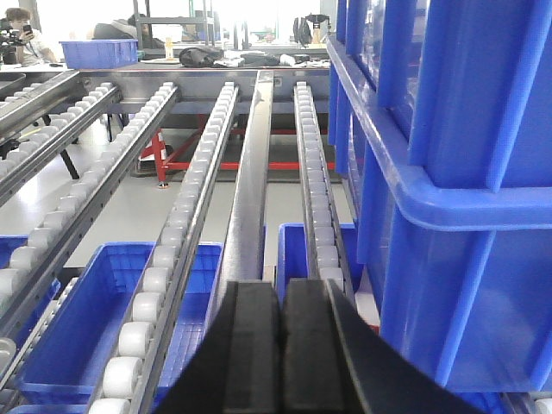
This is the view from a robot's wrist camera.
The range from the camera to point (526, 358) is 0.280 metres.
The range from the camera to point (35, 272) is 0.430 metres.
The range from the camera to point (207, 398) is 0.071 metres.
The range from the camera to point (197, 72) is 1.059 metres.
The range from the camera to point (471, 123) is 0.219 metres.
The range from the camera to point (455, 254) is 0.244 metres.
